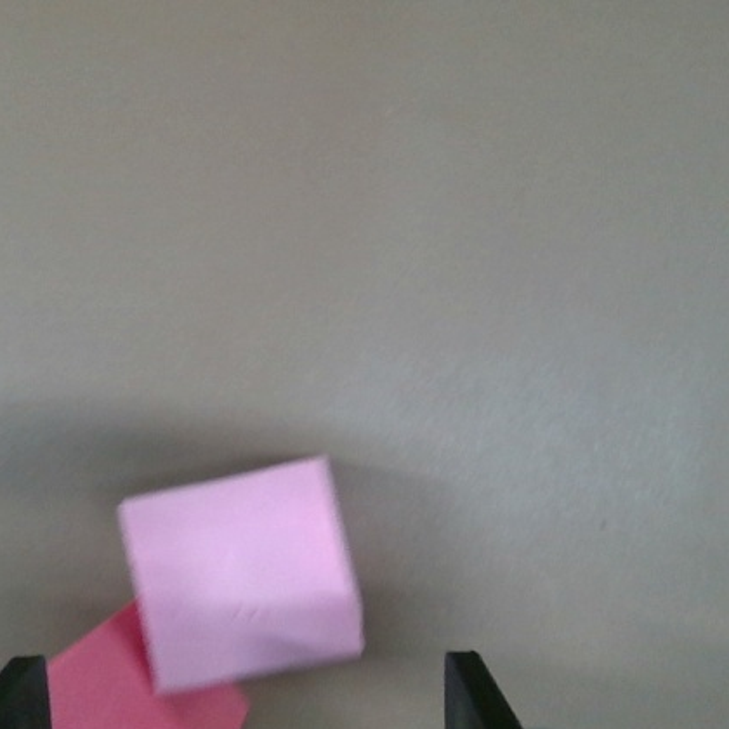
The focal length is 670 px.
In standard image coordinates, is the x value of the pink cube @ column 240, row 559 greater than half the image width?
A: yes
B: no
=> B
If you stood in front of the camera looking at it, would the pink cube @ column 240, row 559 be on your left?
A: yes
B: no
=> B
